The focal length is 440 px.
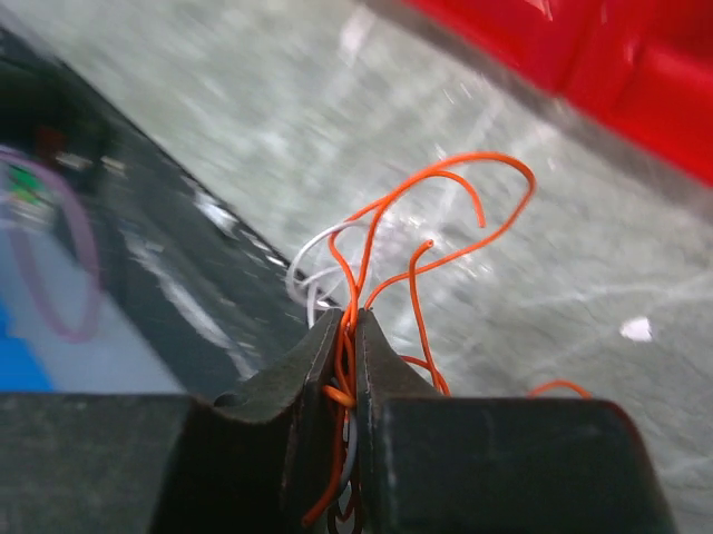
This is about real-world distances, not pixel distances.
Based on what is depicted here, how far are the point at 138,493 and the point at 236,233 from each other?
0.771 feet

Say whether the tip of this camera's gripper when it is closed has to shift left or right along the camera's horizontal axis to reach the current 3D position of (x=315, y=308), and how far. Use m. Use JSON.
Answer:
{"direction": "left", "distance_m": 0.021}

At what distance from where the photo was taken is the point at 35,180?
0.364 m

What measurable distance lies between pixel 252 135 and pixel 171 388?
17.4 centimetres

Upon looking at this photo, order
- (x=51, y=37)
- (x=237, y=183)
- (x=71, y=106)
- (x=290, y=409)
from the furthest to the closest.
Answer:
(x=51, y=37)
(x=71, y=106)
(x=237, y=183)
(x=290, y=409)

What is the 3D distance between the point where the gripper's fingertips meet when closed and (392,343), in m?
0.064

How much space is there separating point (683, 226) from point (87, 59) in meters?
0.394

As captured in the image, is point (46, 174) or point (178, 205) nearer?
point (178, 205)

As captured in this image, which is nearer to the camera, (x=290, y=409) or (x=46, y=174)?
(x=290, y=409)

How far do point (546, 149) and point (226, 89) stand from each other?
0.184m

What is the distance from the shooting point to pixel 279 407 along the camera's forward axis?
6.9 cm

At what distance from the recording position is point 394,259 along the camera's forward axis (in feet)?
0.671

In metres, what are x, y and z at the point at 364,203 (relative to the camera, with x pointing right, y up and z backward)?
(-0.001, 0.030, -0.211)

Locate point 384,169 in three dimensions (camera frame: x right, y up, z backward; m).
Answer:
(0.009, 0.044, -0.204)

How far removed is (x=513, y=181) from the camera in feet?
0.576

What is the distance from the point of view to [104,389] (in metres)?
0.325

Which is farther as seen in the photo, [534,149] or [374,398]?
[534,149]

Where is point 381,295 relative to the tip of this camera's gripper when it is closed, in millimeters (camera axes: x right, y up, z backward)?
(13, 4, -60)

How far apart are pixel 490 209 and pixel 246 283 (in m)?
0.144

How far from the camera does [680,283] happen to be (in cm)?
14.9

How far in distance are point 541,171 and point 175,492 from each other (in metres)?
0.167

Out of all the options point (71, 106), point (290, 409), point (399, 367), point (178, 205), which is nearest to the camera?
point (290, 409)

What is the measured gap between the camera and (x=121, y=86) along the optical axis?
30.8cm

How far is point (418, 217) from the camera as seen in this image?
0.647 feet

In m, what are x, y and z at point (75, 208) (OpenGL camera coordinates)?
(-0.227, 0.044, -0.339)

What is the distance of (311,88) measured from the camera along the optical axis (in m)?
0.224

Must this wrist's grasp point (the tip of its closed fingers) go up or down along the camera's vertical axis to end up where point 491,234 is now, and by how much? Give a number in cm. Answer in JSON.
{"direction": "up", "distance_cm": 3.1}
